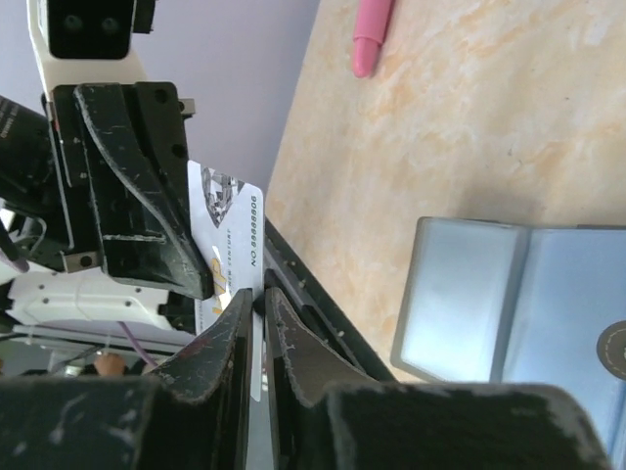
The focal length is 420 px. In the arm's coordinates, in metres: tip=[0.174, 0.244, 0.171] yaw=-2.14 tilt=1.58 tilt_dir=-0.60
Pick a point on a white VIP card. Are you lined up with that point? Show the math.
White VIP card: at (226, 200)
Going straight down, the gripper lands at: (564, 360)
Error right in the picture ≈ 0.016 m (measured in the arm's xy plane; from this camera angle, the point appears left of the landing spot)
Error up in the picture ≈ 0.026 m
Picture right, in the arm's axes = (cos(yaw), sin(yaw)) = (cos(-2.14), sin(-2.14)) = (-0.539, -0.842)
Picture up, in the arm's axes = (-sin(yaw), cos(yaw)) = (0.842, -0.539)
Move = error right * picture right + error up * picture up = 0.016 * (-0.539, -0.842) + 0.026 * (0.842, -0.539) = (0.013, -0.027) m
Target = tip + move = (0.174, 0.244) + (0.013, -0.027) = (0.187, 0.217) m
Distance to move = sqrt(0.013^2 + (-0.027)^2) = 0.030 m
Lined up (within 0.02 m)? 0.030 >= 0.02, so no
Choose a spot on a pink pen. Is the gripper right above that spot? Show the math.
Pink pen: at (370, 48)
Going straight down, the gripper lands at: (564, 360)
Error right in the picture ≈ -0.026 m
Error up in the picture ≈ 0.356 m
Picture right, in the arm's axes = (cos(yaw), sin(yaw)) = (cos(-2.14), sin(-2.14)) = (-0.539, -0.842)
Picture up, in the arm's axes = (-sin(yaw), cos(yaw)) = (0.842, -0.539)
Move = error right * picture right + error up * picture up = -0.026 * (-0.539, -0.842) + 0.356 * (0.842, -0.539) = (0.314, -0.170) m
Target = tip + move = (0.174, 0.244) + (0.314, -0.170) = (0.488, 0.074) m
Distance to move = sqrt(0.314^2 + (-0.170)^2) = 0.357 m
Lined up (within 0.02 m)? 0.357 >= 0.02, so no
